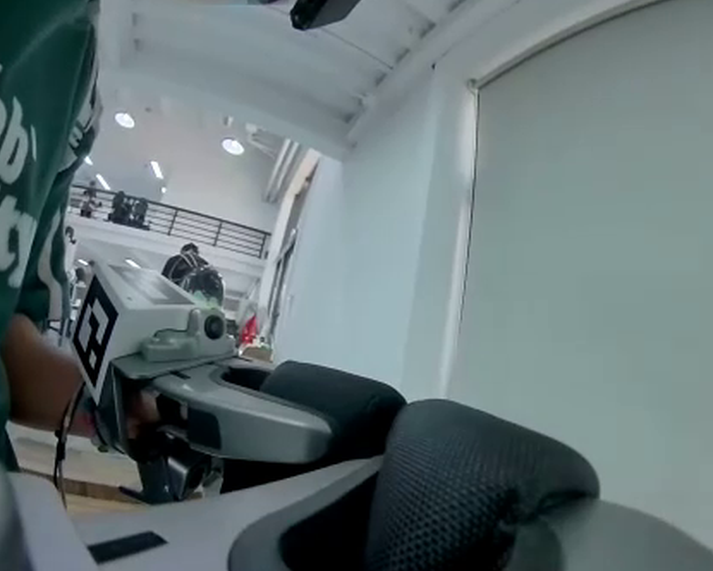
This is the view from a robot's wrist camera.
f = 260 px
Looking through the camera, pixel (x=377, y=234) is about 1344 millimetres away.
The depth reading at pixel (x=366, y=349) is 1132 millimetres.
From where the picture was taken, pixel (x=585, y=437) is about 442 millimetres away.
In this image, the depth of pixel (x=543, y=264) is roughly 712 millimetres.
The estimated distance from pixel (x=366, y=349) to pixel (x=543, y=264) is 789 millimetres.
